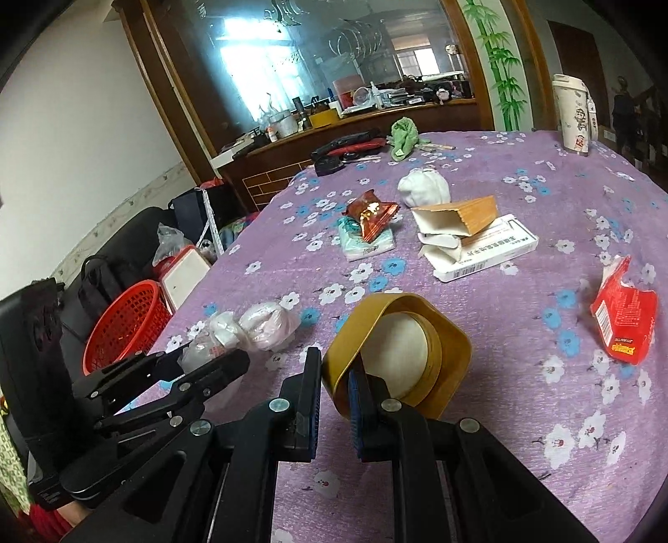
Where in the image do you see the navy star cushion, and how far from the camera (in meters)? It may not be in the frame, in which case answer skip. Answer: skip
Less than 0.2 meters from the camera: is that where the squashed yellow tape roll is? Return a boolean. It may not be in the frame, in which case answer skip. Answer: True
